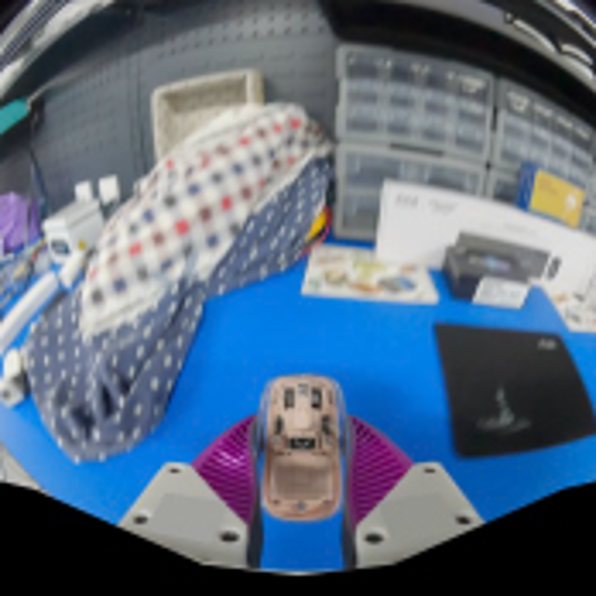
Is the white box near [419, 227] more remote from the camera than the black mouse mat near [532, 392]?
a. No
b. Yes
b
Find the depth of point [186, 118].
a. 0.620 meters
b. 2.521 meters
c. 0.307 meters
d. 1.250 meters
a
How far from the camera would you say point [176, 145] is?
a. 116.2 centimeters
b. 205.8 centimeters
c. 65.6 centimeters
c
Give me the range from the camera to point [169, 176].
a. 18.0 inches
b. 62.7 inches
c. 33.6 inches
a
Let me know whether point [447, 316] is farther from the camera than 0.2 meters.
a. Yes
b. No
a
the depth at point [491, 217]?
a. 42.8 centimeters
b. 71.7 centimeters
a
